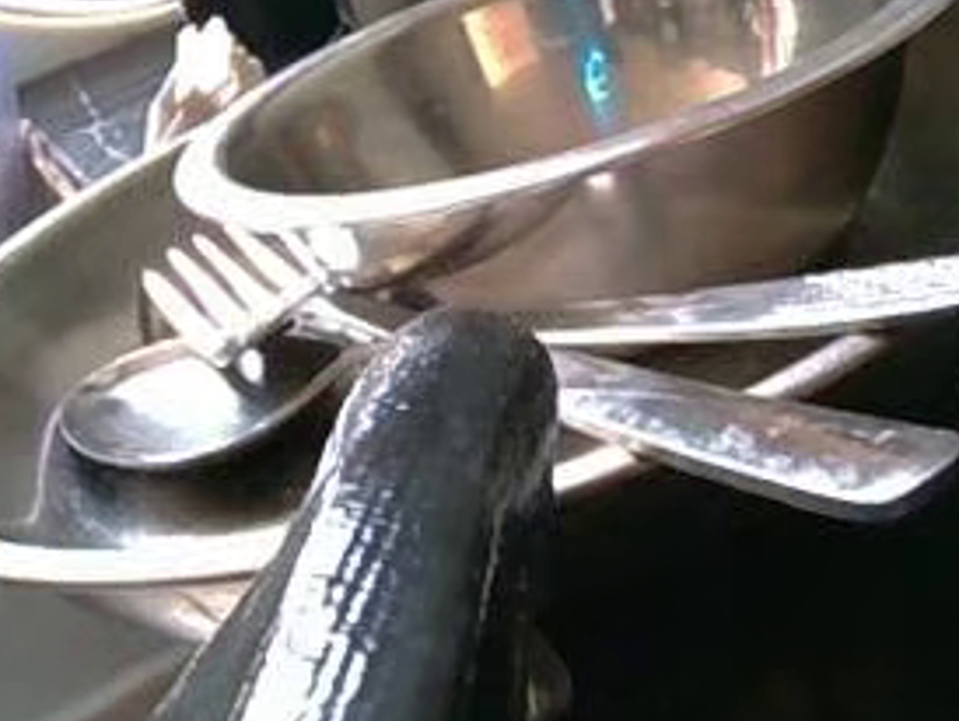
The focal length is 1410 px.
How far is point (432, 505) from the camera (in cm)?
7.2
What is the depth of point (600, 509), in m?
0.135
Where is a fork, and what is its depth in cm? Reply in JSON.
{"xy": [831, 463], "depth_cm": 10.6}
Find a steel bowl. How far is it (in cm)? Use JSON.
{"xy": [589, 85], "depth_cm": 24.8}
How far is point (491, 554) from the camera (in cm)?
7.2
